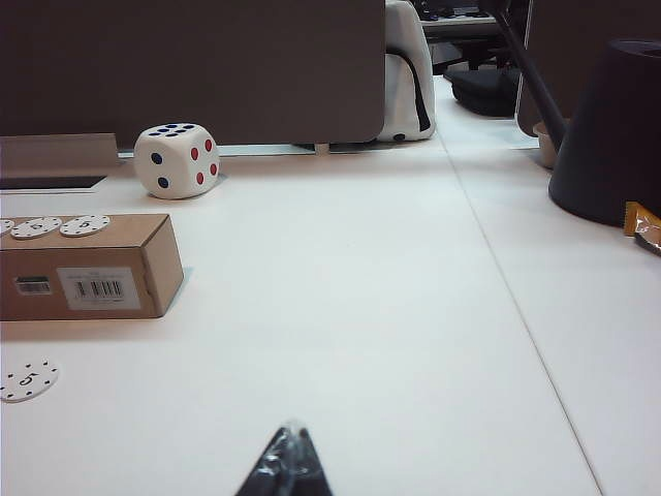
closer to viewer point (402, 261) vs the white chip at pixel (28, 381): white chip at pixel (28, 381)
depth reading for point (549, 435) (centimeters): 27.3
point (178, 357) depth (centimeters): 34.7
larger camera distance point (621, 235) or point (41, 272): point (621, 235)
